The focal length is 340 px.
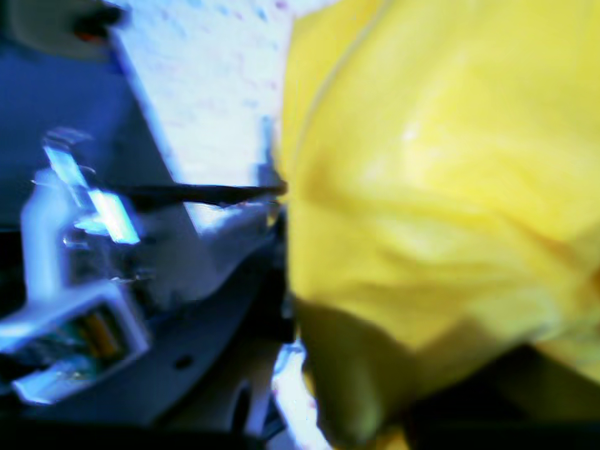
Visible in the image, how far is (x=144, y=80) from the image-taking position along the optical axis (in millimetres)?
419

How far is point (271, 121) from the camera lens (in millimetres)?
280

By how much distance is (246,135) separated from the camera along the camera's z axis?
0.303 metres

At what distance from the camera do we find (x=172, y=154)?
39.1 cm

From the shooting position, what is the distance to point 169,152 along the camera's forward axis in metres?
0.395

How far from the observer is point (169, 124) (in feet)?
1.283

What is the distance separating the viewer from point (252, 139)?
298 millimetres
